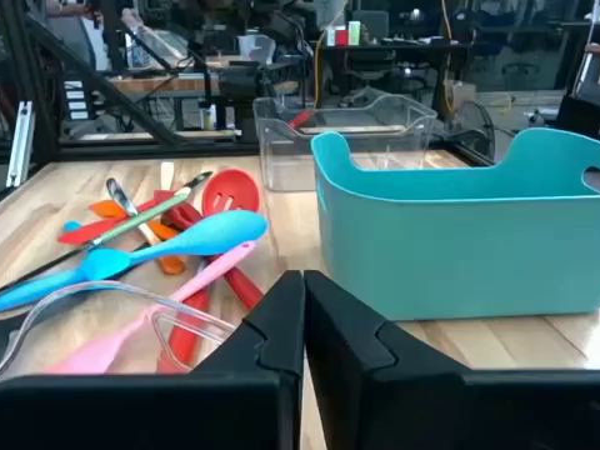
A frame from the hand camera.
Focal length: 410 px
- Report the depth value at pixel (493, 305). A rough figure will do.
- 34 centimetres.
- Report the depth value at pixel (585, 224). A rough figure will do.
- 30 centimetres.
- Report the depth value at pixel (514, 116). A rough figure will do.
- 365 centimetres.
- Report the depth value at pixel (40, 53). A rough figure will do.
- 62 centimetres.
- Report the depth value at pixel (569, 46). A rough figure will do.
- 392 centimetres.
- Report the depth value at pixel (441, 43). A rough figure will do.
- 356 centimetres.
